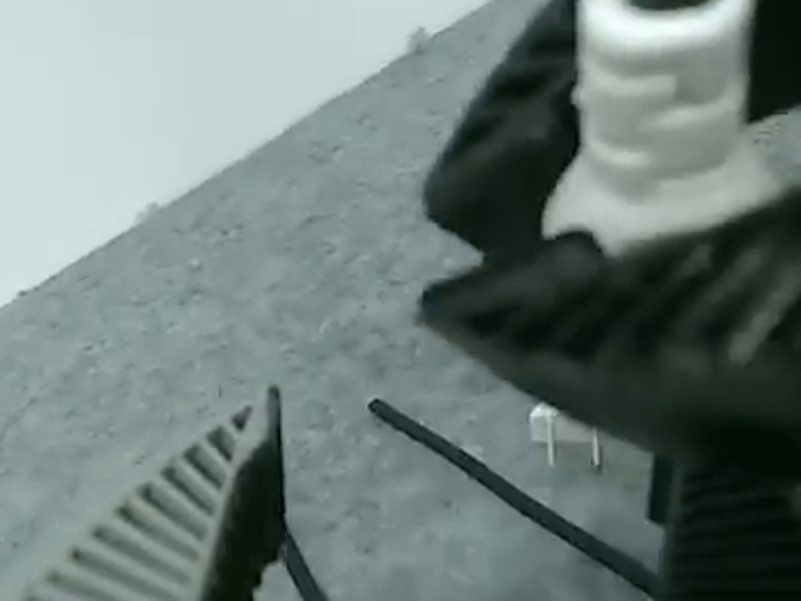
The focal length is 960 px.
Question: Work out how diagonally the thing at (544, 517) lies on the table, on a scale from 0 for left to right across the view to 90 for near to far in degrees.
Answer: Approximately 50 degrees.

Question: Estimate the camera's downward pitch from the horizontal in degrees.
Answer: Approximately 35 degrees.

